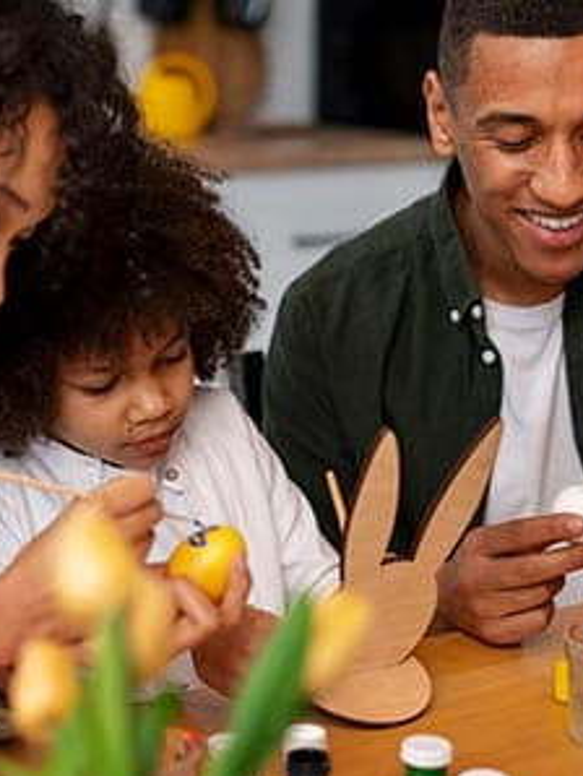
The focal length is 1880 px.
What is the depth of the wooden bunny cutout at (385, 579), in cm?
146.1
